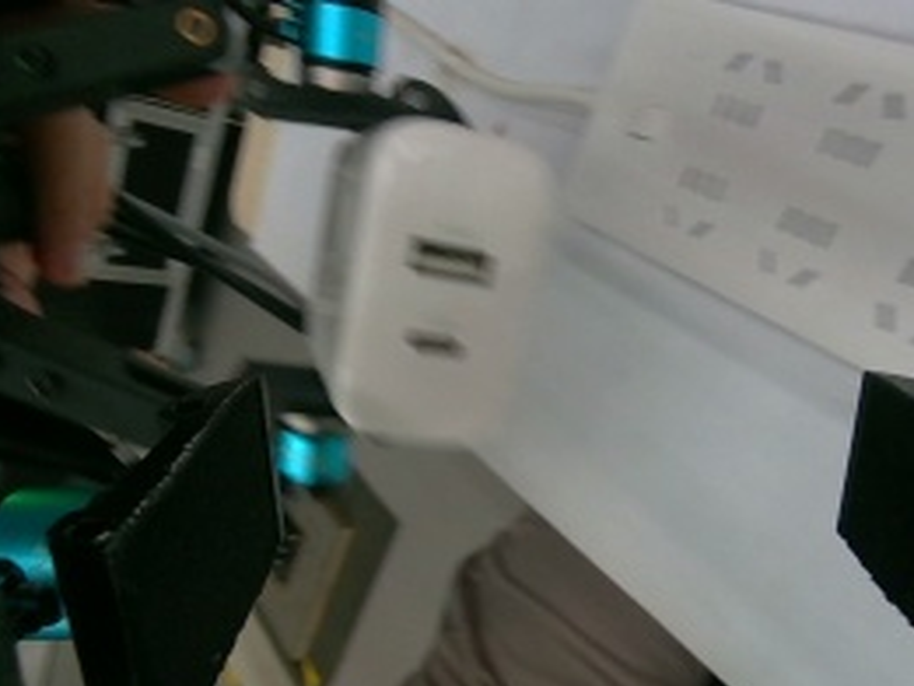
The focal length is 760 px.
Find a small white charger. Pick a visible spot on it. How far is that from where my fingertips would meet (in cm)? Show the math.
Where the fingertips would meet: at (546, 463), depth ≈ 11.2 cm
Small white charger: at (439, 362), depth ≈ 13.3 cm
Ahead = object depth − fingertip depth = 13.3 − 11.2 = 2.1 cm
Right of the fingertips ≈ -1.7 cm
Down from the fingertips ≈ -1.6 cm
Total distance = √(ahead² + right² + down²) = √(2.1² + (-1.7)² + (-1.6)²) = 3.1 cm
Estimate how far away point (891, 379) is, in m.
0.096
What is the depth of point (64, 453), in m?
0.140
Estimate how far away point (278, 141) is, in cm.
53.8
